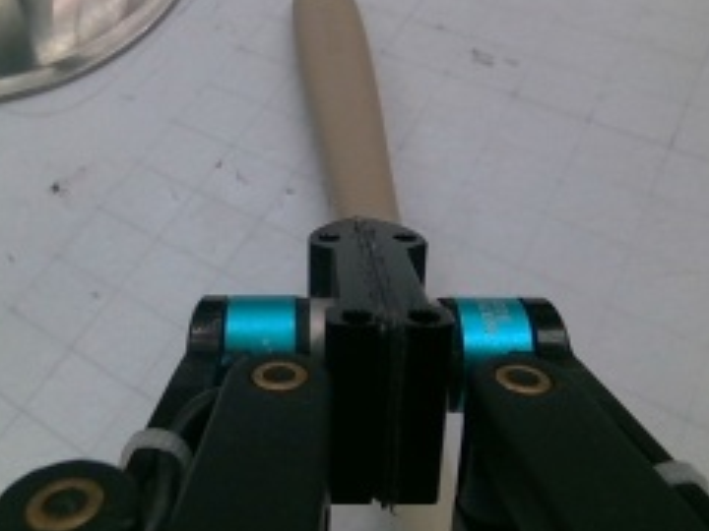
- Q: distance between the surface at (288, 131) and the surface at (598, 358)?
- Somewhere around 11.3 centimeters.
- Depth check: which is nearer the camera, the surface at (175, 426) or the surface at (146, 219)?
- The surface at (175, 426) is nearer.
- depth from camera for the surface at (107, 69)
- It's 22.4 centimeters away.
- Need the closer of the surface at (385, 39) and the surface at (598, 358) to the camera.
- The surface at (598, 358) is nearer.
